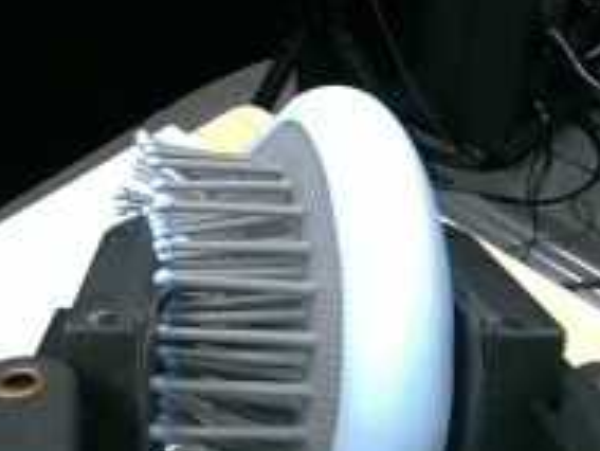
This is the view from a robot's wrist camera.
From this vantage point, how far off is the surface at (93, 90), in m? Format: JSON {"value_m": 1.37}
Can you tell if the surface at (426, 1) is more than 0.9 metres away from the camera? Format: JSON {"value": true}
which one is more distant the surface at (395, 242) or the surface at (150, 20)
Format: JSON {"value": "surface at (150, 20)"}
